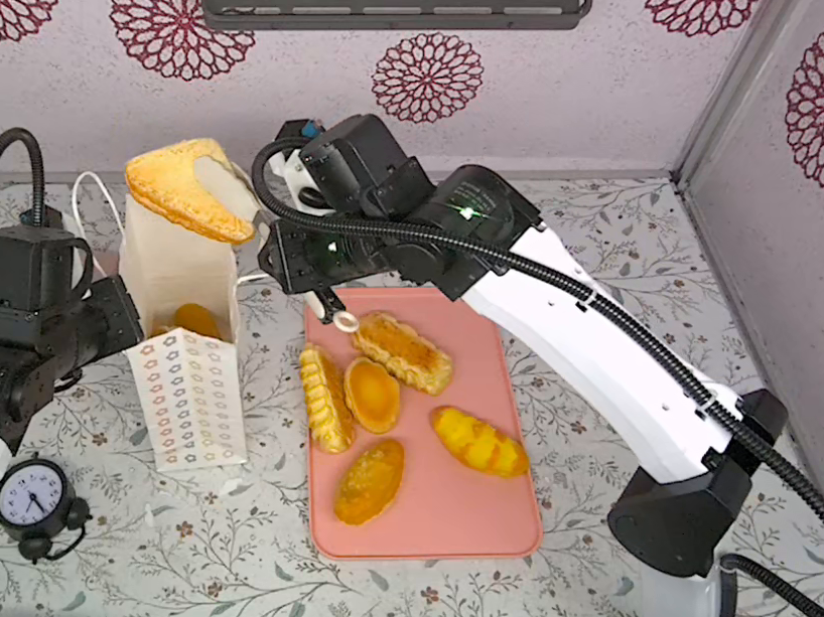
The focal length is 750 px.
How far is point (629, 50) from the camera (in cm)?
111.2
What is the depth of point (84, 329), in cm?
62.4
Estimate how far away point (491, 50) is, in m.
1.114
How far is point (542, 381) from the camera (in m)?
1.001
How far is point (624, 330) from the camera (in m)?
0.480
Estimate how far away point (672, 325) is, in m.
1.061
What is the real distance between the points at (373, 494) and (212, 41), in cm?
66.7
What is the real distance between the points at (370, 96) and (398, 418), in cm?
51.1
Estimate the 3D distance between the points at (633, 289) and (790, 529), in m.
0.358
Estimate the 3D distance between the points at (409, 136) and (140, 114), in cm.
43.9
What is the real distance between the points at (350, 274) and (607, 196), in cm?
77.3
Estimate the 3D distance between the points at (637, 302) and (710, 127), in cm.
33.4
